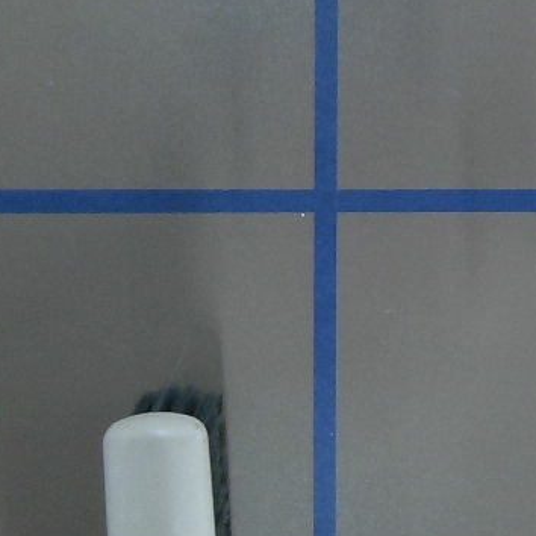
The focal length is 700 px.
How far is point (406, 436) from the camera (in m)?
0.311
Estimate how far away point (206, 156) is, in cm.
30.1
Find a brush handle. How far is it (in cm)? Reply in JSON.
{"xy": [156, 451], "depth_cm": 25.1}
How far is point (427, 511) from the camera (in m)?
0.313
